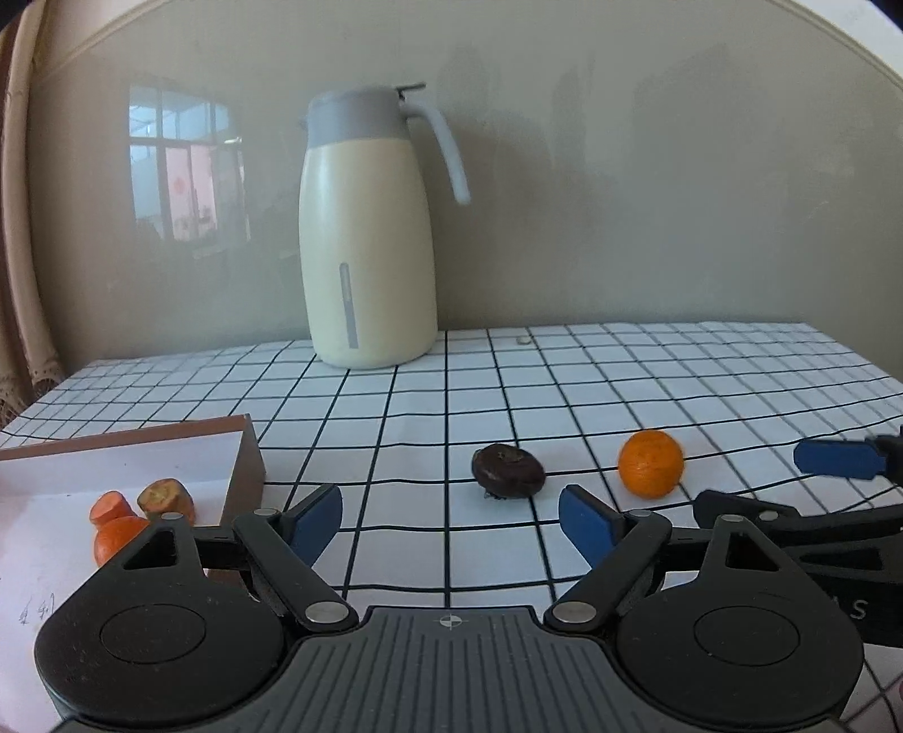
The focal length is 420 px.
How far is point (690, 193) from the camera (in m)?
0.429
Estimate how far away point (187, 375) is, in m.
0.413
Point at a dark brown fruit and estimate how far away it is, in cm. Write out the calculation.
Location: (503, 469)
Edges: (472, 470), (544, 470)
Apparent size = 544 - 472 = 72 px
Physical size ≈ 4.0 cm
Distance = focal length · physical size / apparent size = 420 · 4.0 / 72 = 23.3 cm
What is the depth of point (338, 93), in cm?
29.6
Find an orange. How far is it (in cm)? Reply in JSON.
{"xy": [650, 459], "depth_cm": 20.6}
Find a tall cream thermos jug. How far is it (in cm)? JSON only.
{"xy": [368, 270], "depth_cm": 35.4}
